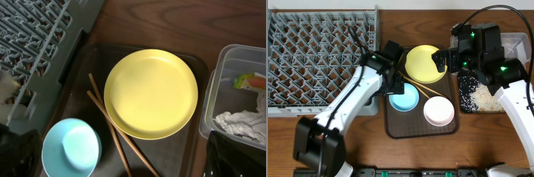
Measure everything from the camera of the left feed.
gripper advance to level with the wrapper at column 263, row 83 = 19 cm
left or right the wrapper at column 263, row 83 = right
